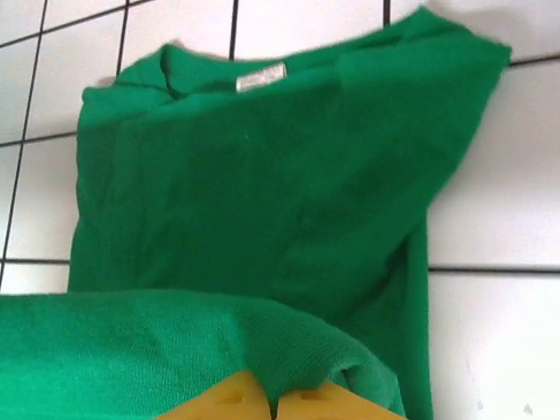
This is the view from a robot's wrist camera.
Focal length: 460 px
What is the distance between the camera and the spot at column 391, row 47? No need to be exact.
Approx. 24 centimetres

I'd like the distance from the camera to the spot at column 221, row 191. No need to be exact.
Approx. 27 centimetres

Which is farther from the spot the photo was taken from, the spot at column 147, row 35 or the spot at column 501, row 366?
The spot at column 147, row 35

How much extra depth does the spot at column 294, row 208 have over the spot at column 505, row 224? No need to be exact.
Approx. 4 centimetres

